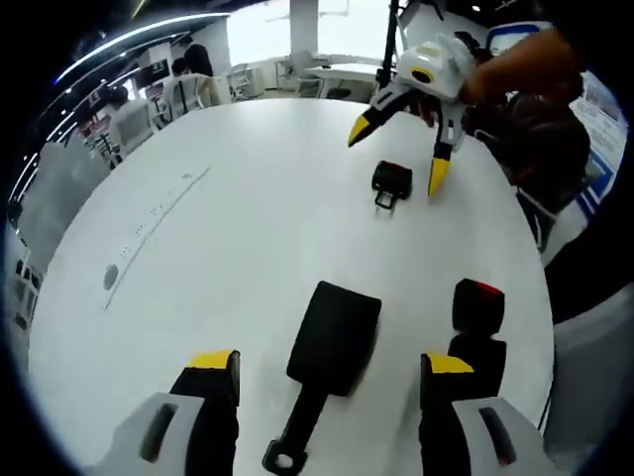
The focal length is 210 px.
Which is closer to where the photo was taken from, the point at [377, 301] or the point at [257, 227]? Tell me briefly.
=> The point at [377, 301] is nearer.
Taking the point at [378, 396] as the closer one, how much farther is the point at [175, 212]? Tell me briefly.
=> The point at [175, 212] sits 107mm further back.
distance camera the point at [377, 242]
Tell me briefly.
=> Around 210mm.
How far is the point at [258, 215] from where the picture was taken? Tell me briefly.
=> 229mm, roughly.
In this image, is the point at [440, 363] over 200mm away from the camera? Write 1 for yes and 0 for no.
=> 0
